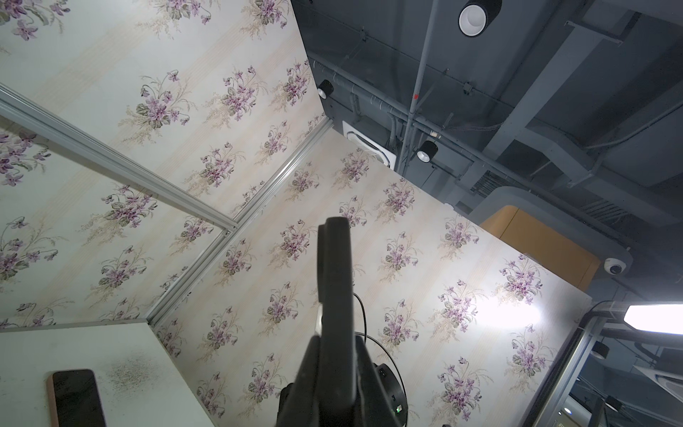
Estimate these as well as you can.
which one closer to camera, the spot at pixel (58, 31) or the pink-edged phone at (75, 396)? The spot at pixel (58, 31).
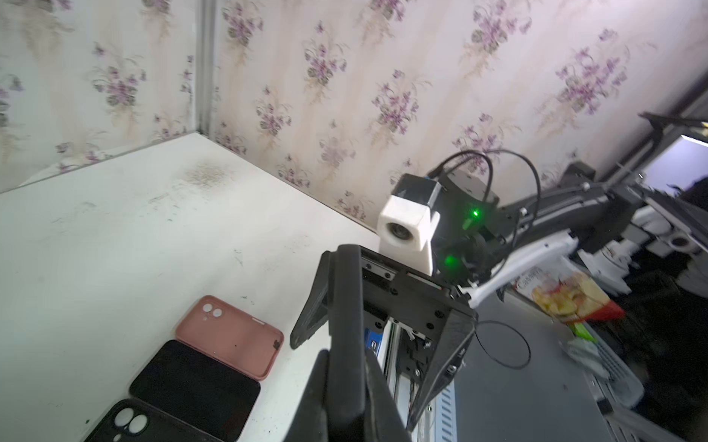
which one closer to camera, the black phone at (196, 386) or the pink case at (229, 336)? The black phone.
